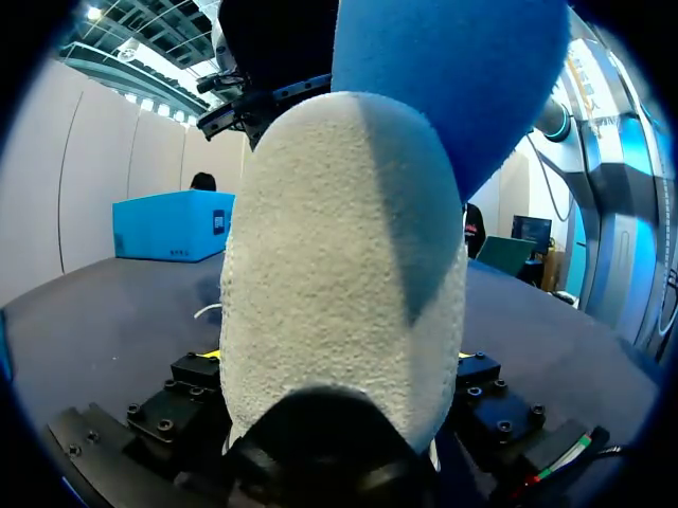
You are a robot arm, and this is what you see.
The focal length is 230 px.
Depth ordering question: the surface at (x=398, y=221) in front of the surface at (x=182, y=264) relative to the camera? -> yes
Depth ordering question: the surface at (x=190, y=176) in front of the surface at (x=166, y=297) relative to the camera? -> no
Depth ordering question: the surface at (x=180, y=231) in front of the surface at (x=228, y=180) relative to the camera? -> yes
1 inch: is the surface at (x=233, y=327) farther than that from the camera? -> yes
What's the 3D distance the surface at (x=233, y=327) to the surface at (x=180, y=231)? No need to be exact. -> 17 inches
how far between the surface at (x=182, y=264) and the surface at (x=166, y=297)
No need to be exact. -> 7 inches
